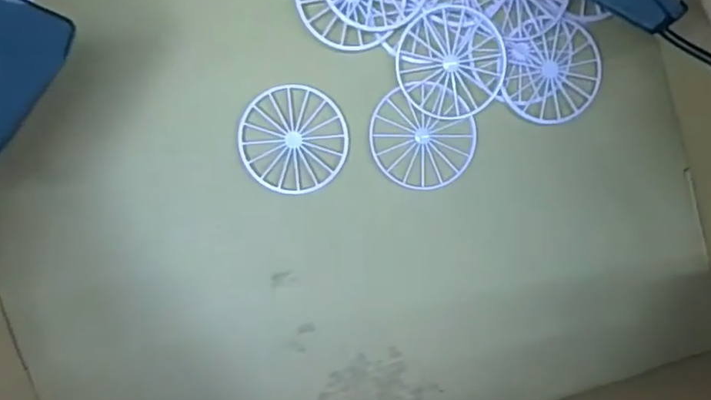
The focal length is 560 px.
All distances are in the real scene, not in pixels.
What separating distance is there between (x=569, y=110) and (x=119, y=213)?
0.223 metres

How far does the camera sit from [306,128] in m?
0.271

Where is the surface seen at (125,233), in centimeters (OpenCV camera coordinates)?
(-10.9, 1.6, 27.2)

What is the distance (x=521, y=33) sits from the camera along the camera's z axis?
0.891 feet

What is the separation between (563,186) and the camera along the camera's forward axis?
285 mm

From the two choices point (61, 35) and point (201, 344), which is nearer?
point (61, 35)

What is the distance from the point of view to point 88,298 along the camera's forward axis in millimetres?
270

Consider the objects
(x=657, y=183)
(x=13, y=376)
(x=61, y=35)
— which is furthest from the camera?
(x=657, y=183)

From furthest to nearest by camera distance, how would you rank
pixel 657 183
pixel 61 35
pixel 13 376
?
1. pixel 657 183
2. pixel 13 376
3. pixel 61 35

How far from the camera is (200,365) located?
0.275 m

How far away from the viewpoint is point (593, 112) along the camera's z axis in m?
0.281

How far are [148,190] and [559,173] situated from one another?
0.671ft

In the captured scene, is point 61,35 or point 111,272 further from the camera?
point 111,272

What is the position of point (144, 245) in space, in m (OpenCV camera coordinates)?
(-0.100, 0.022, 0.273)

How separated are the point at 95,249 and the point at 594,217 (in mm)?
245

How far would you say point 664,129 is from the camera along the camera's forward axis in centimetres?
27.9

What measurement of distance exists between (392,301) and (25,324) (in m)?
0.174

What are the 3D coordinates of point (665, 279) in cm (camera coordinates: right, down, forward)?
(15.9, 4.1, 27.6)

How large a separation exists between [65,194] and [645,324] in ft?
0.946

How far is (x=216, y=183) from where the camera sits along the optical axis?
278mm

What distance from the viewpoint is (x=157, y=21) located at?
0.278 meters

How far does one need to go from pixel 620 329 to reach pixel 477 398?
3.17 inches
